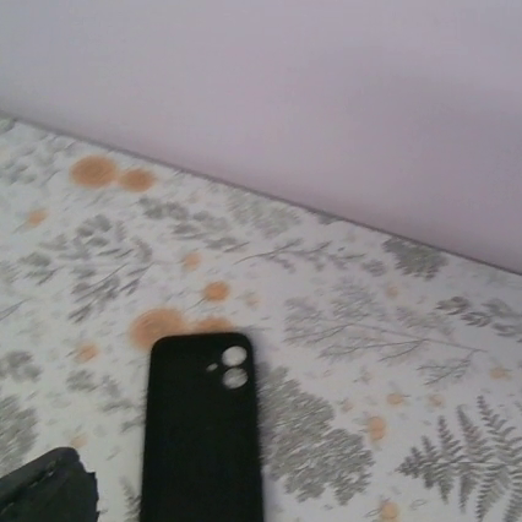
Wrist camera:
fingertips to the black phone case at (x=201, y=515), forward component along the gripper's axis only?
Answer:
The black phone case at (x=201, y=515) is 16.2 centimeters ahead.
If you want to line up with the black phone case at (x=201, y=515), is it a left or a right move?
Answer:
Looks like left.
